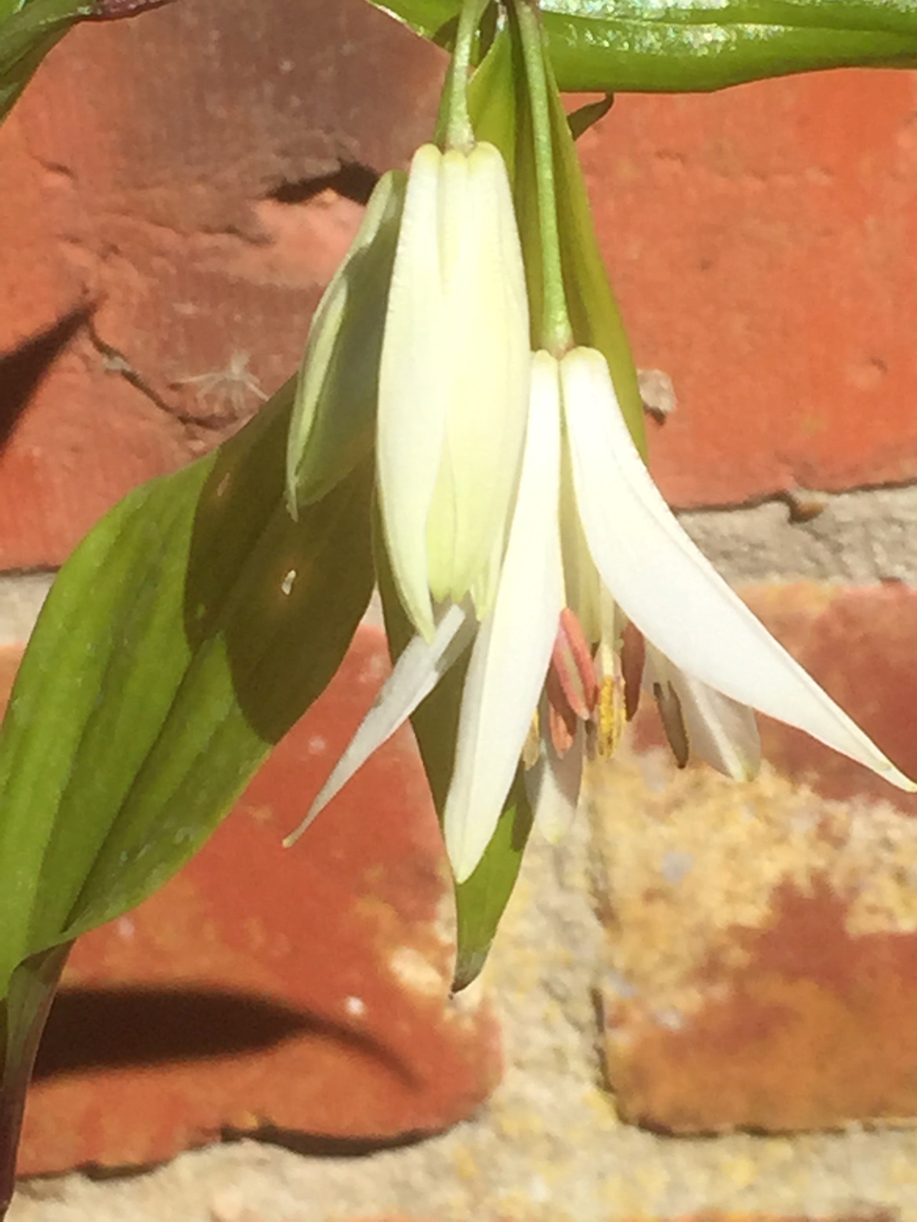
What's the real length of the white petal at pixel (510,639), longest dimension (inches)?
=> 1.6
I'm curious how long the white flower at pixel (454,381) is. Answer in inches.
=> 1.4
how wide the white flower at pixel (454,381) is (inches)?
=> 0.4
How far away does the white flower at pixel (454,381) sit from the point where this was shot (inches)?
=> 5.4
